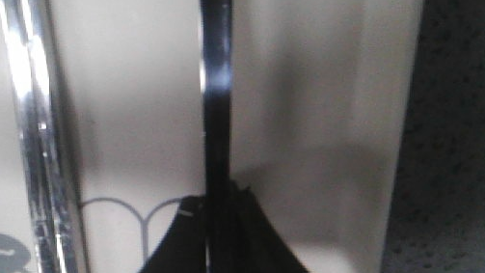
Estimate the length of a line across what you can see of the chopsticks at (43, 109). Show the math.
True size ≈ 1.2 cm
Edges: (16, 113), (62, 107)
Size in the image = √((62 − 16)² + (113 − 107)²) = 46 px
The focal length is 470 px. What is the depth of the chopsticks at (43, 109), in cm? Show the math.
Depth = focal length × true size ÷ size in the image = 470 × 1.2 ÷ 46 = 12.3 cm
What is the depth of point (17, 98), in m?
0.123
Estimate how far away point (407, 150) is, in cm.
12.4
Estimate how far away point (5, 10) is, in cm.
11.5
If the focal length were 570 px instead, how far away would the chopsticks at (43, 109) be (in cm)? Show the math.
Depth = focal length × true size ÷ size in the image = 570 × 1.2 ÷ 46 = 14.9 cm
